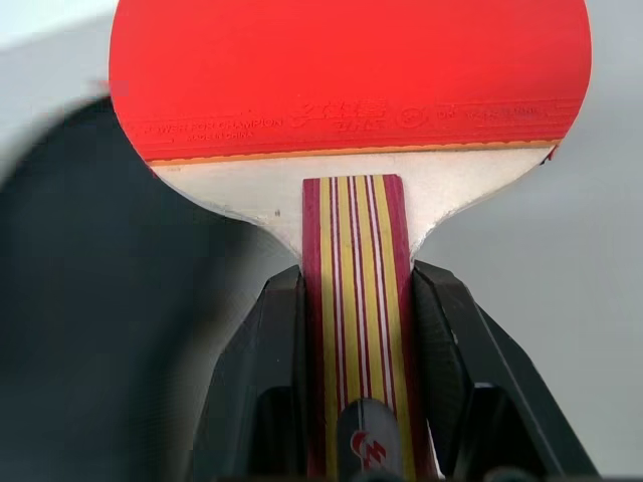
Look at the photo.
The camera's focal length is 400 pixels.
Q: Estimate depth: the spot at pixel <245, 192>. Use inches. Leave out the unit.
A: 4.2
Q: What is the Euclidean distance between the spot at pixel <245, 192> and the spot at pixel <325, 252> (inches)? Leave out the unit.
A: 1.2
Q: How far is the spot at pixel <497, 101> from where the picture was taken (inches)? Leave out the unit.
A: 4.1
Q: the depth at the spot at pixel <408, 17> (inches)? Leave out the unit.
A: 4.2
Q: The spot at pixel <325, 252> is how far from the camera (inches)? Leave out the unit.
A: 3.5
